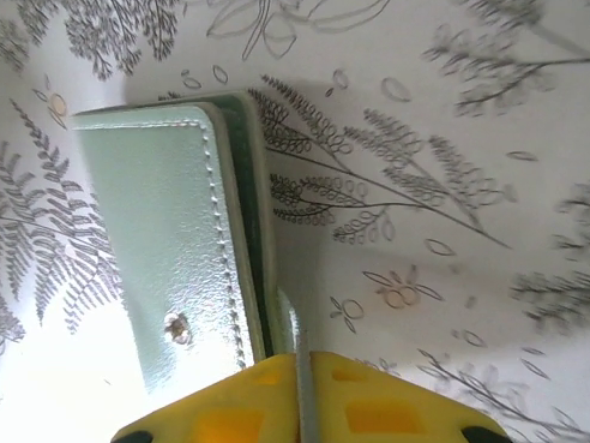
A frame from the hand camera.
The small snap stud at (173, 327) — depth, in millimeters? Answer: 126 millimeters
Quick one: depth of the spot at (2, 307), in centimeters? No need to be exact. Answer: 23 centimeters
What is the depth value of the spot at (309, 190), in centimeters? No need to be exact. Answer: 12 centimeters
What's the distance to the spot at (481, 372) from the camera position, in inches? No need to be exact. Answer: 4 inches
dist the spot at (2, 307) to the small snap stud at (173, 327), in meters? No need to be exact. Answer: 0.15 meters
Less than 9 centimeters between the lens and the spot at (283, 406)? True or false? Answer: true
